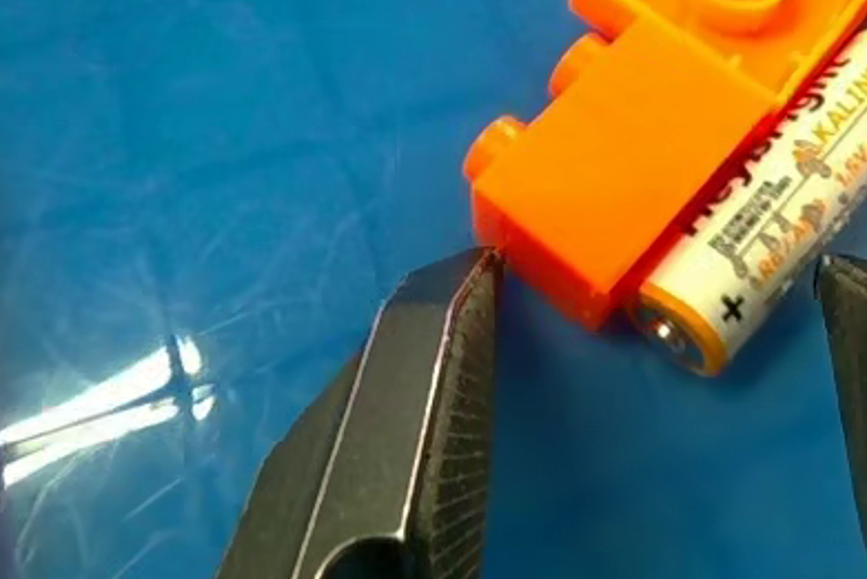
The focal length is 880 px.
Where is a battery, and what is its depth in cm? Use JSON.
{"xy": [739, 256], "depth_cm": 9.7}
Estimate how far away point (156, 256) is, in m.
0.11
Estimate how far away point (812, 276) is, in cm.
11.1
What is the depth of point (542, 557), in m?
0.10
